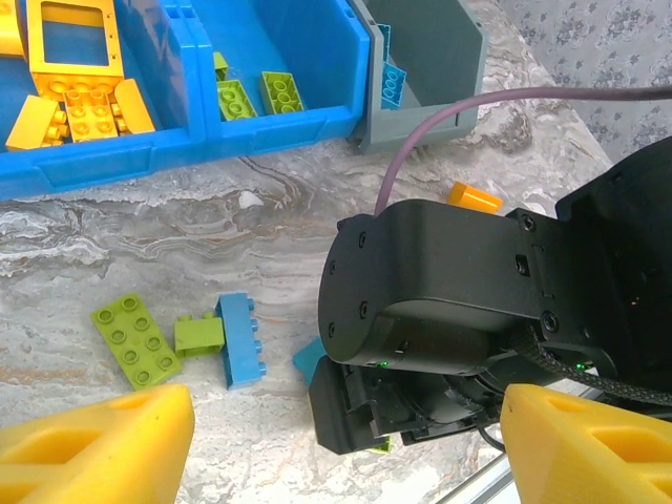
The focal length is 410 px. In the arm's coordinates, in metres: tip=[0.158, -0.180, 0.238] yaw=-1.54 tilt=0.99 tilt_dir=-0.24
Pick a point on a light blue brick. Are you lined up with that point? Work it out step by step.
Light blue brick: at (307, 359)
Going straight down, the gripper lands at: (223, 450)
Offset right in the image ≈ 0.052 m
Offset up in the image ≈ 0.063 m
Image right, in the arm's axes = (cos(yaw), sin(yaw)) = (cos(-1.54), sin(-1.54)) = (0.031, -1.000)
Image up, in the arm's axes = (-sin(yaw), cos(yaw)) = (1.000, 0.031)
Move = offset right · image right + offset up · image up = 0.052 · (0.031, -1.000) + 0.063 · (1.000, 0.031) = (0.065, -0.050) m
Target = tip + move = (0.158, -0.180) + (0.065, -0.050) = (0.223, -0.230) m
Distance to move = √(0.065² + (-0.050)²) = 0.082 m
Lined up (within 0.02 m)? 0.082 ≥ 0.02, so no
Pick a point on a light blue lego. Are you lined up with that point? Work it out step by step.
Light blue lego: at (244, 368)
Going straight down, the gripper lands at: (223, 450)
Offset right in the image ≈ 0.004 m
Offset up in the image ≈ 0.051 m
Image right, in the arm's axes = (cos(yaw), sin(yaw)) = (cos(-1.54), sin(-1.54)) = (0.031, -1.000)
Image up, in the arm's axes = (-sin(yaw), cos(yaw)) = (1.000, 0.031)
Move = offset right · image right + offset up · image up = 0.004 · (0.031, -1.000) + 0.051 · (1.000, 0.031) = (0.051, -0.002) m
Target = tip + move = (0.158, -0.180) + (0.051, -0.002) = (0.209, -0.182) m
Distance to move = √(0.051² + (-0.002)²) = 0.051 m
Lined up (within 0.02 m)? 0.051 ≥ 0.02, so no
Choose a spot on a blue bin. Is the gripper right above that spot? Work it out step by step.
Blue bin: at (313, 39)
Going straight down, the gripper lands at: (223, 450)
Offset right in the image ≈ 0.030 m
Offset up in the image ≈ 0.363 m
Image right, in the arm's axes = (cos(yaw), sin(yaw)) = (cos(-1.54), sin(-1.54)) = (0.031, -1.000)
Image up, in the arm's axes = (-sin(yaw), cos(yaw)) = (1.000, 0.031)
Move = offset right · image right + offset up · image up = 0.030 · (0.031, -1.000) + 0.363 · (1.000, 0.031) = (0.364, -0.019) m
Target = tip + move = (0.158, -0.180) + (0.364, -0.019) = (0.522, -0.199) m
Distance to move = √(0.364² + (-0.019)²) = 0.364 m
Lined up (within 0.02 m)? 0.364 ≥ 0.02, so no
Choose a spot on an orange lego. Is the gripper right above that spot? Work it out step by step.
Orange lego: at (40, 126)
Going straight down, the gripper lands at: (223, 450)
Offset right in the image ≈ -0.162 m
Offset up in the image ≈ 0.207 m
Image right, in the arm's axes = (cos(yaw), sin(yaw)) = (cos(-1.54), sin(-1.54)) = (0.031, -1.000)
Image up, in the arm's axes = (-sin(yaw), cos(yaw)) = (1.000, 0.031)
Move = offset right · image right + offset up · image up = -0.162 · (0.031, -1.000) + 0.207 · (1.000, 0.031) = (0.202, 0.168) m
Target = tip + move = (0.158, -0.180) + (0.202, 0.168) = (0.360, -0.012) m
Distance to move = √(0.202² + 0.168²) = 0.263 m
Lined up (within 0.02 m)? 0.263 ≥ 0.02, so no
